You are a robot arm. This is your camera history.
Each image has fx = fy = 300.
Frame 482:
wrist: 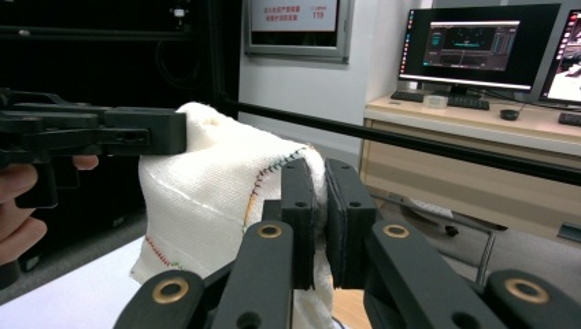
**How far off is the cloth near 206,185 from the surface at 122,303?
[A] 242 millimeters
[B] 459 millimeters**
[B]

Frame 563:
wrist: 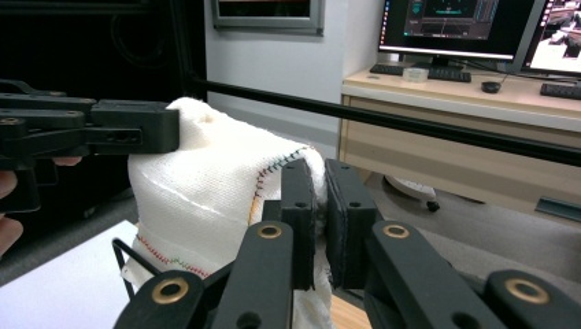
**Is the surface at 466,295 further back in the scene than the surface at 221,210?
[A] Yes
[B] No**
[B]

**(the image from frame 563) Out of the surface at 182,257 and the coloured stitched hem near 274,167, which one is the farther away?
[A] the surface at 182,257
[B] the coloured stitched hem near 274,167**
[A]

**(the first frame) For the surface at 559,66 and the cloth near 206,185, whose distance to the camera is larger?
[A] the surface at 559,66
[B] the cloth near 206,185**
[A]

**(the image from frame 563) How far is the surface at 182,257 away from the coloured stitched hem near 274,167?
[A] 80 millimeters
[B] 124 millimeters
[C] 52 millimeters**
[A]

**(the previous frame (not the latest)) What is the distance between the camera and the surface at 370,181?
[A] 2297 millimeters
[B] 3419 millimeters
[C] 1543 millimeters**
[C]

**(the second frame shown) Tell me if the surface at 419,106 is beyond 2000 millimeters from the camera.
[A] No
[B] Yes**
[A]

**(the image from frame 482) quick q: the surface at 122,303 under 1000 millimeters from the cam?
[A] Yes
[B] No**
[A]

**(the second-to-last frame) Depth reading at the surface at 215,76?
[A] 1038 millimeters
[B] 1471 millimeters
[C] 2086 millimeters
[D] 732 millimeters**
[B]

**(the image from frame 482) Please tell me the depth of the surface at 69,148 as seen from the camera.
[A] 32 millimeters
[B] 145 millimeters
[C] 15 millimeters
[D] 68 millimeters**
[B]

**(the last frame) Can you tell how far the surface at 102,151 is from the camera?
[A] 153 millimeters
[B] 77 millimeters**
[A]

